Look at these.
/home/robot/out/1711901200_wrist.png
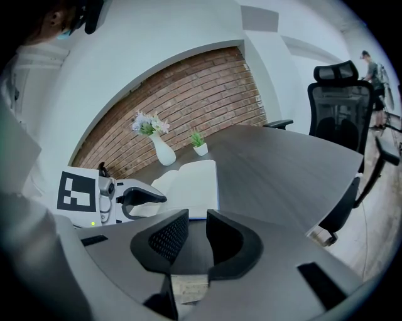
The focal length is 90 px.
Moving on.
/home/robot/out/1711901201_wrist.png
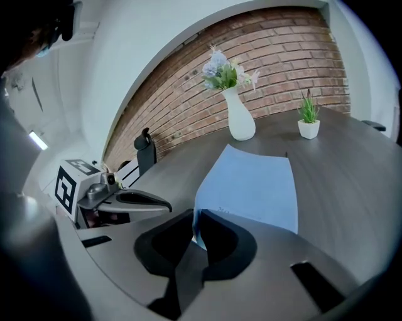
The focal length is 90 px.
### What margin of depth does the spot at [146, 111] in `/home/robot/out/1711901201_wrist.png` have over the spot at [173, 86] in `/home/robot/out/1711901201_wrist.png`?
The depth offset of the spot at [146, 111] in `/home/robot/out/1711901201_wrist.png` relative to the spot at [173, 86] in `/home/robot/out/1711901201_wrist.png` is 0.216 m.

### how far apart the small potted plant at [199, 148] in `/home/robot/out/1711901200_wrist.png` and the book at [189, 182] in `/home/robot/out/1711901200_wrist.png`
The distance separating the small potted plant at [199, 148] in `/home/robot/out/1711901200_wrist.png` and the book at [189, 182] in `/home/robot/out/1711901200_wrist.png` is roughly 0.201 m.

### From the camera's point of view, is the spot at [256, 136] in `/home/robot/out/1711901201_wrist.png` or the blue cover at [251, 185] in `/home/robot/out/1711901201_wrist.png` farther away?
As for the blue cover at [251, 185] in `/home/robot/out/1711901201_wrist.png` and the spot at [256, 136] in `/home/robot/out/1711901201_wrist.png`, the farther away is the spot at [256, 136] in `/home/robot/out/1711901201_wrist.png`.

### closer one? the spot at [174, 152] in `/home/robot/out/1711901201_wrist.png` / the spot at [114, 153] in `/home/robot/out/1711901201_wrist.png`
In the depth comparison of the spot at [174, 152] in `/home/robot/out/1711901201_wrist.png` and the spot at [114, 153] in `/home/robot/out/1711901201_wrist.png`, the closer one is the spot at [174, 152] in `/home/robot/out/1711901201_wrist.png`.

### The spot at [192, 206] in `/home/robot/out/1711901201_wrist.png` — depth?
Relative to the camera, the spot at [192, 206] in `/home/robot/out/1711901201_wrist.png` sits at a depth of 0.196 m.

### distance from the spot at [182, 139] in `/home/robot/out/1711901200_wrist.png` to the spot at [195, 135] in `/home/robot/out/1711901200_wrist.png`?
The distance from the spot at [182, 139] in `/home/robot/out/1711901200_wrist.png` to the spot at [195, 135] in `/home/robot/out/1711901200_wrist.png` is 0.419 m.

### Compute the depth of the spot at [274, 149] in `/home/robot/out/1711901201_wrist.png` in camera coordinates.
The picture puts the spot at [274, 149] in `/home/robot/out/1711901201_wrist.png` at a depth of 0.222 m.

